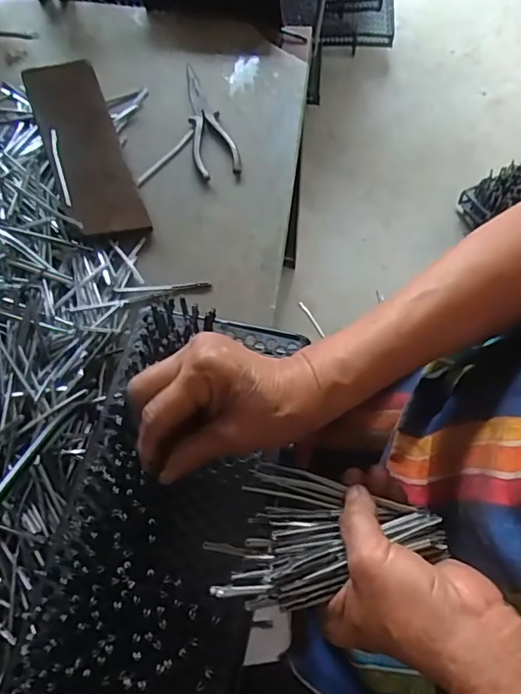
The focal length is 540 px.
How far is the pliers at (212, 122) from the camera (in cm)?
64.1
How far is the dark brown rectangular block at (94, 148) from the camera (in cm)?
60.6
